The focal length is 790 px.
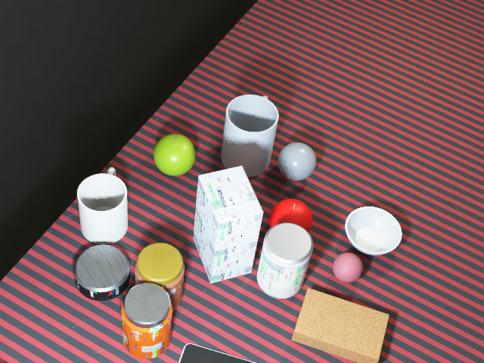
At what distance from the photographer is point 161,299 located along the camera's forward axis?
3.612 ft

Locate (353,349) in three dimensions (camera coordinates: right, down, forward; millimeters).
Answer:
(164, 248, 1168)

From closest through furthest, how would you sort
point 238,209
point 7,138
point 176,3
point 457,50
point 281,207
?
point 238,209, point 281,207, point 7,138, point 457,50, point 176,3

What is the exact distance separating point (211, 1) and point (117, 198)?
3.046 feet

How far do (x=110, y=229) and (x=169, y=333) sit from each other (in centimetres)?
20.5

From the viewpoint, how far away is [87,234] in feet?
4.155

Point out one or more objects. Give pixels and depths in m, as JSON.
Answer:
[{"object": "can", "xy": [284, 260], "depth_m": 1.159}]

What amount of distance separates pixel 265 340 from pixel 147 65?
904 millimetres

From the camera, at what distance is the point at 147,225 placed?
1.306 meters

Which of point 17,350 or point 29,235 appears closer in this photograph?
point 17,350

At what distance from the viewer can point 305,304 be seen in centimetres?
120.8

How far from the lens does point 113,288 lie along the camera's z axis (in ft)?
3.905

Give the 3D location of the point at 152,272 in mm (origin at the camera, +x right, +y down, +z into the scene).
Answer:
(-128, 130, 1132)

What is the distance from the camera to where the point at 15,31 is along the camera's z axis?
134.9 cm

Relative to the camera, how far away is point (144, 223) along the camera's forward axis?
1.308 metres

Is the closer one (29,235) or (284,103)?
(284,103)

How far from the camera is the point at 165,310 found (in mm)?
1091

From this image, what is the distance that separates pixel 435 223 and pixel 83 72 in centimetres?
76.8
